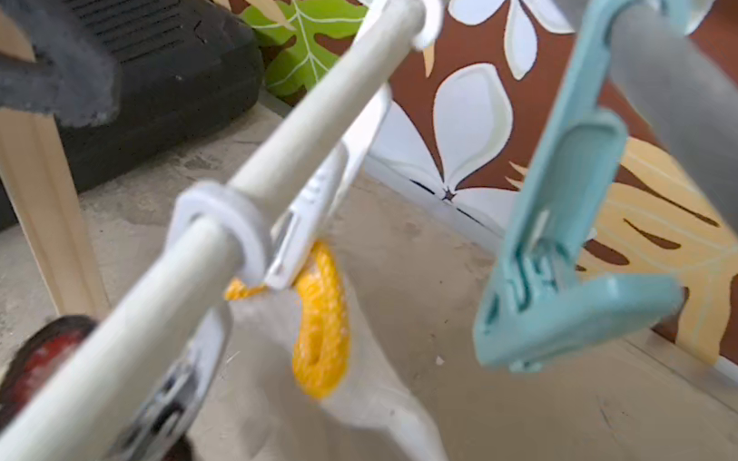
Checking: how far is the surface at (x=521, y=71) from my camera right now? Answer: About 16.5 inches.
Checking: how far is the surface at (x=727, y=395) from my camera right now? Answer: About 16.2 inches.
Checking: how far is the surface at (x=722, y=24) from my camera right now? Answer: About 13.3 inches.
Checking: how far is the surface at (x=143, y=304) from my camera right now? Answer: About 2.7 inches.
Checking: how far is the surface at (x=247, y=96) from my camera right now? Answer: About 20.5 inches.
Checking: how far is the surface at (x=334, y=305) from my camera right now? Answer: About 5.5 inches.
